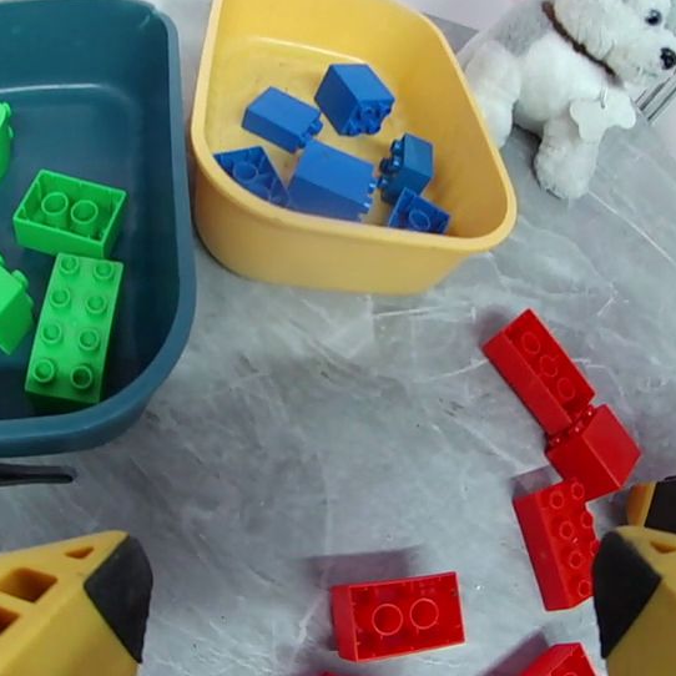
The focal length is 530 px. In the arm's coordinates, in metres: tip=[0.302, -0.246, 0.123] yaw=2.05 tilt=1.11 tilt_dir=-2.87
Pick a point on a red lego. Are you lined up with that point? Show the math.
Red lego: pixel (404, 616)
Spot straight below the gripper: (261, 585)
Error right in the image ≈ 0.053 m
Error up in the image ≈ -0.012 m
Image right, in the arm's axes = (cos(yaw), sin(yaw)) = (cos(2.05), sin(2.05)) = (-0.461, 0.887)
Image up, in the arm's axes = (-sin(yaw), cos(yaw)) = (-0.887, -0.461)
Move = error right · image right + error up · image up = 0.053 · (-0.461, 0.887) + (-0.012) · (-0.887, -0.461) = (-0.014, 0.053) m
Goal = tip + move = (0.302, -0.246) + (-0.014, 0.053) = (0.288, -0.193) m
Distance to move = √((-0.014)² + 0.053²) = 0.055 m
Lined up (within 0.02 m)? 0.055 ≥ 0.02, so no
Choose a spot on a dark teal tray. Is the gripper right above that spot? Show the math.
Dark teal tray: pixel (85, 69)
Spot straight below the gripper: (261, 585)
Error right in the image ≈ -0.150 m
Error up in the image ≈ 0.247 m
Image right, in the arm's axes = (cos(yaw), sin(yaw)) = (cos(2.05), sin(2.05)) = (-0.461, 0.887)
Image up, in the arm's axes = (-sin(yaw), cos(yaw)) = (-0.887, -0.461)
Move = error right · image right + error up · image up = -0.150 · (-0.461, 0.887) + 0.247 · (-0.887, -0.461) = (-0.150, -0.247) m
Goal = tip + move = (0.302, -0.246) + (-0.150, -0.247) = (0.152, -0.493) m
Distance to move = √((-0.150)² + (-0.247)²) = 0.289 m
Lined up (within 0.02 m)? 0.289 ≥ 0.02, so no
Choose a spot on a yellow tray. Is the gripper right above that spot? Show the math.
Yellow tray: pixel (280, 24)
Spot straight below the gripper: (261, 585)
Error right in the image ≈ -0.041 m (measured in the arm's xy plane; from this camera angle, the point appears right of the landing spot)
Error up in the image ≈ 0.354 m
Image right, in the arm's axes = (cos(yaw), sin(yaw)) = (cos(2.05), sin(2.05)) = (-0.461, 0.887)
Image up, in the arm's axes = (-sin(yaw), cos(yaw)) = (-0.887, -0.461)
Move = error right · image right + error up · image up = -0.041 · (-0.461, 0.887) + 0.354 · (-0.887, -0.461) = (-0.295, -0.200) m
Goal = tip + move = (0.302, -0.246) + (-0.295, -0.200) = (0.007, -0.446) m
Distance to move = √((-0.295)² + (-0.200)²) = 0.356 m
Lined up (within 0.02 m)? 0.356 ≥ 0.02, so no
